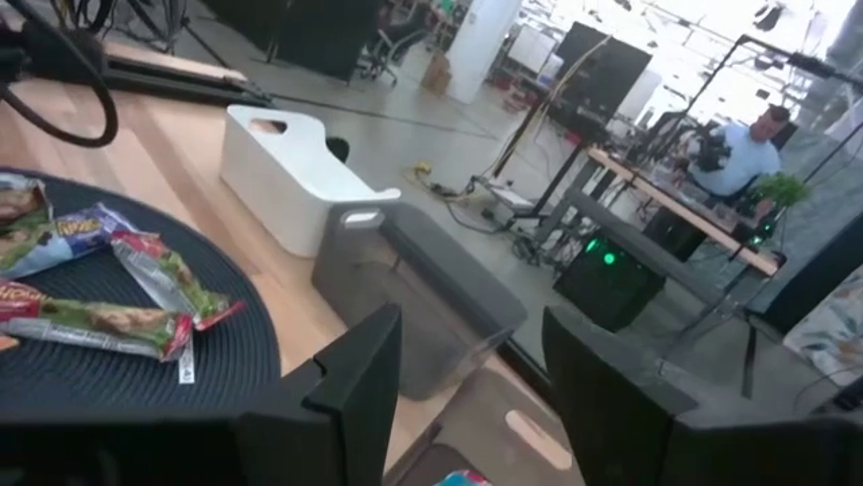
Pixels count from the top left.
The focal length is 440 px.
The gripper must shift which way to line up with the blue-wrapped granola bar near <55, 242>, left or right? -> left
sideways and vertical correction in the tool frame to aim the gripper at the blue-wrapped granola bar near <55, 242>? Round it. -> left 29 centimeters and down 5 centimeters
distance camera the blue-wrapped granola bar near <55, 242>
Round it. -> about 32 centimeters
